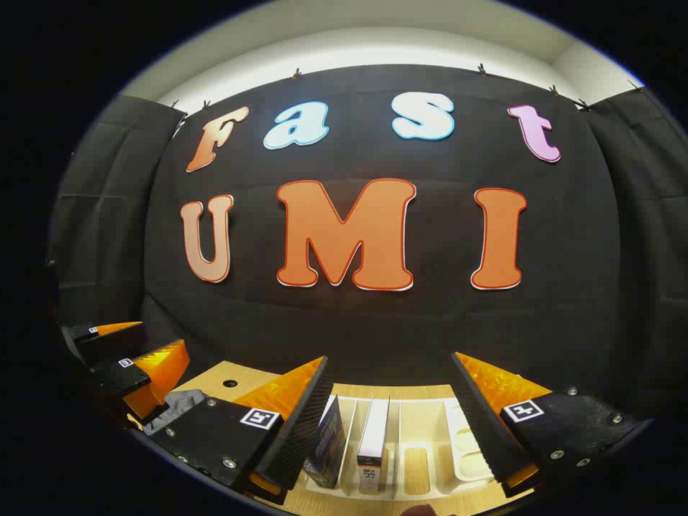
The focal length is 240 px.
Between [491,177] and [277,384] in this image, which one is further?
[491,177]

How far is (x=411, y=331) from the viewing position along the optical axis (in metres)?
0.578

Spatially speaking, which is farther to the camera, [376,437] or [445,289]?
[445,289]

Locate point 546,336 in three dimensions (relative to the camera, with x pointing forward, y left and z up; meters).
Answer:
(0.485, -0.636, -0.289)

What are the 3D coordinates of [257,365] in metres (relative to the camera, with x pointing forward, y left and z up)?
(0.730, 0.337, -0.439)

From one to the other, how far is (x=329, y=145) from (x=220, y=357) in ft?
3.130

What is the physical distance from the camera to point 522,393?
0.066m

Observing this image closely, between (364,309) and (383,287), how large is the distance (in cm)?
8.8

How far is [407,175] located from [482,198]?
207 millimetres

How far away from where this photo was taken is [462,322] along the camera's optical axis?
1.785 ft

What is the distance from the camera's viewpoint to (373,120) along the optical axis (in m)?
0.546

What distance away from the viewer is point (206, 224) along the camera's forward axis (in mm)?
692

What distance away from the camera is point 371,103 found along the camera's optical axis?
544 millimetres

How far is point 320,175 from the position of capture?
583 mm

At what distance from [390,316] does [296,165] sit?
21.20 inches

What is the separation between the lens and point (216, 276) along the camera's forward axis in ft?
2.289

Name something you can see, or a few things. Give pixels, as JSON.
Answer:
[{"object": "upright book", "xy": [373, 445]}, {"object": "bookshelf", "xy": [423, 459]}]
